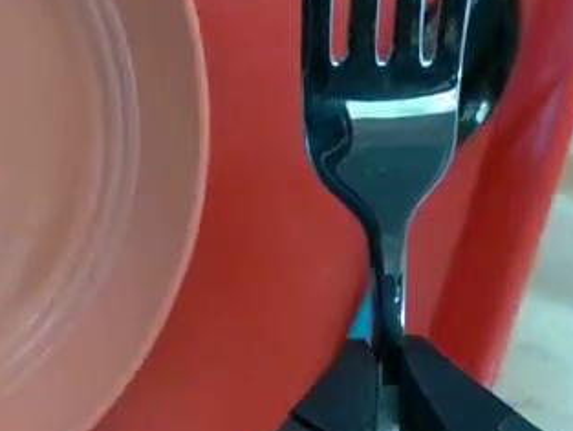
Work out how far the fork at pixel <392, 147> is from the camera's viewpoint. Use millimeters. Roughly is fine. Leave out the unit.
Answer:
102
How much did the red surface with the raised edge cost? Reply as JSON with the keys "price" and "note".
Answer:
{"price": null, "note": "I can't tell the price from the photo."}
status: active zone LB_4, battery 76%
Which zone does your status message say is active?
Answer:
Zone LB_4
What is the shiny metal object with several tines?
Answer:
It is a fork.
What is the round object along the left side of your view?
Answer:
It looks like a pale pinkish-orange plate.
